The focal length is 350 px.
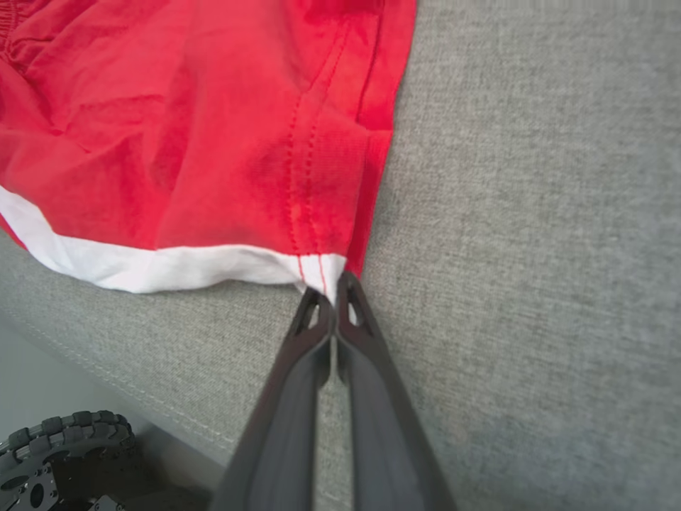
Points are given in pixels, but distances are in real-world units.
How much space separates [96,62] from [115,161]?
83mm

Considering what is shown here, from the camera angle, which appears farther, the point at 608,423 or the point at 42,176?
the point at 42,176

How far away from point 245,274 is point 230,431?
2.25 inches

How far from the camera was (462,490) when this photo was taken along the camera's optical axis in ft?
0.294

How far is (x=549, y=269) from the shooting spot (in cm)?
9.1

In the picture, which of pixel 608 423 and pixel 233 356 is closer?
pixel 608 423

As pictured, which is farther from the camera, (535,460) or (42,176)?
(42,176)

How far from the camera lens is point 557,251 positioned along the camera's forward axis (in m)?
0.091

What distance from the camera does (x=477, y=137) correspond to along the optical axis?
0.346 feet

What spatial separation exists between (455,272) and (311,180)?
0.049 meters

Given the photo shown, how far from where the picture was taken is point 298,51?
122 mm

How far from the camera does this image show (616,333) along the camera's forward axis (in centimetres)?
8.3

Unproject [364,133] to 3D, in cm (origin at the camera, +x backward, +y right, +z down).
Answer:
(-10.5, 0.7, -3.7)

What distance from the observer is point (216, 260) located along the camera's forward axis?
0.116 m

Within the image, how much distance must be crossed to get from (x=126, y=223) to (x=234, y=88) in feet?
0.239

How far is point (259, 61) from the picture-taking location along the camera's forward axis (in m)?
0.107

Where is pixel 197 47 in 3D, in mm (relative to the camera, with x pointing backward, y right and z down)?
(-118, -50, -73)

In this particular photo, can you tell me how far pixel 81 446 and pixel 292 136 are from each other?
476 mm

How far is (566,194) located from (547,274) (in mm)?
22

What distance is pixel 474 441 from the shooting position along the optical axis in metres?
0.091

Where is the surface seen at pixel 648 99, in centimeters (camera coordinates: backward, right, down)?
(-9.2, 8.1, -4.1)
